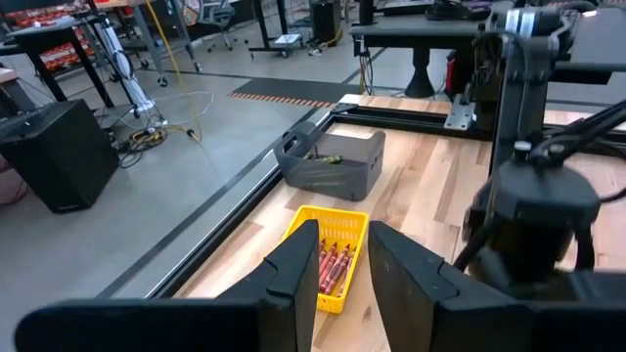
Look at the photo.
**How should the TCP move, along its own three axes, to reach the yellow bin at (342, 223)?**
right 31 millimetres, down 182 millimetres, forward 352 millimetres

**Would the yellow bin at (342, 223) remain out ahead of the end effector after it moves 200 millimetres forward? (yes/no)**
yes

